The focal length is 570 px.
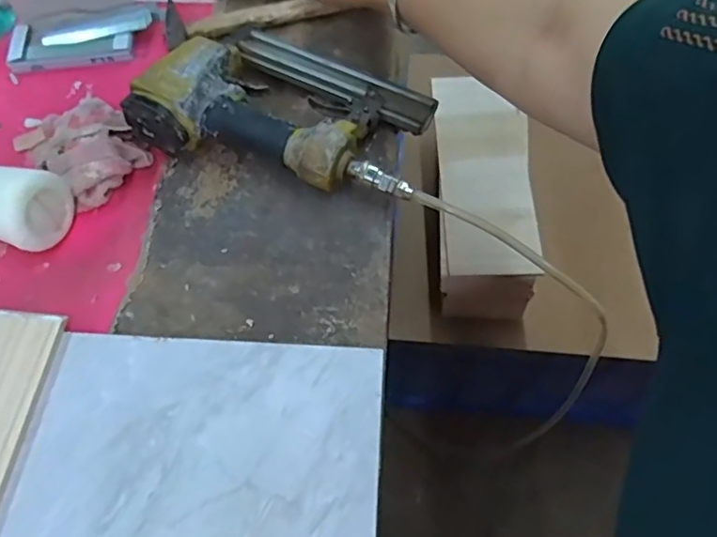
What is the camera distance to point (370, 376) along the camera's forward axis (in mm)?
410

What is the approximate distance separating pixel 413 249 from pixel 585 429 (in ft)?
1.641

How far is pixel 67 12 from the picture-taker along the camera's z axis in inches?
23.21

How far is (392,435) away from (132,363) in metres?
0.714

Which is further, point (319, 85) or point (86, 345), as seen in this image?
point (319, 85)

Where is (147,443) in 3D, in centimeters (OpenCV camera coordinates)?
(-14.6, 12.1, 39.2)

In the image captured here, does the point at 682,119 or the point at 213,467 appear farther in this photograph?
the point at 213,467

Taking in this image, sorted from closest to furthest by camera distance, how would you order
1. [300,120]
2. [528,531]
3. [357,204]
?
[357,204]
[300,120]
[528,531]

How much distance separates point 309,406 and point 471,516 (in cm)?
74.9

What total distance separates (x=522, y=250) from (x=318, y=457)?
0.786ft

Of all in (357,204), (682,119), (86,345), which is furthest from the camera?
(357,204)

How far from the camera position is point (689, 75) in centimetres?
21.5

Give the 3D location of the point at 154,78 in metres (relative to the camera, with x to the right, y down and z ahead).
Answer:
(-0.172, -0.161, 0.478)

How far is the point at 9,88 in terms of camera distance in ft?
1.875

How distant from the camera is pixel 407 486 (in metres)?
1.035

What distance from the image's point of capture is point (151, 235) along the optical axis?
0.482m

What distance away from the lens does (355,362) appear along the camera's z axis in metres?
0.415

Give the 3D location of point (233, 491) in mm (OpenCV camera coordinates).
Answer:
(-83, 149, 378)

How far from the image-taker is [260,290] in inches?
17.93

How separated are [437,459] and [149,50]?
2.694ft

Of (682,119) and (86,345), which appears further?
(86,345)

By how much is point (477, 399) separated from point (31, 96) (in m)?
0.830

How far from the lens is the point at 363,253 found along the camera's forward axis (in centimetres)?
46.6
